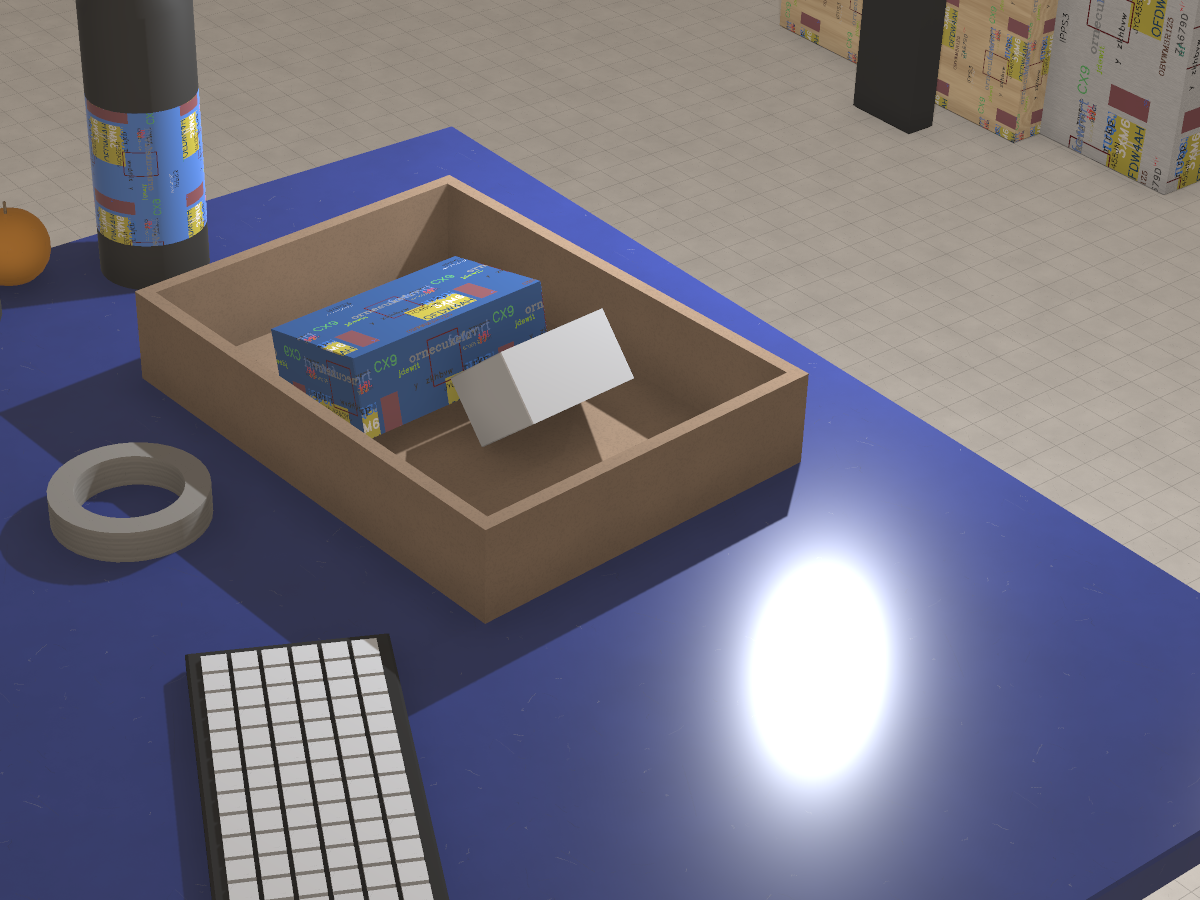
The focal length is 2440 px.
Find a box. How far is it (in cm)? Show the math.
Pixel: (407, 341)
Endpoints: (302, 390), (541, 296)
Size in the image = √((541 − 302)² + (390 − 296)²) = 257 px
Real size ≈ 19.1 cm
Depth = focal length × real size ÷ size in the image = 2440 × 19.1 ÷ 257 = 181.3 cm
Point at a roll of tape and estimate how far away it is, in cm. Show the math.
Pixel: (133, 531)
Endpoints: (48, 509), (211, 495)
Size in the image = √((211 − 48)² + (509 − 495)²) = 164 px
Real size ≈ 11.0 cm
Depth = focal length × real size ÷ size in the image = 2440 × 11.0 ÷ 164 = 163.7 cm
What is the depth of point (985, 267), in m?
3.630
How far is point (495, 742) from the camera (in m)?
1.500
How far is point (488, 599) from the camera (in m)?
1.591
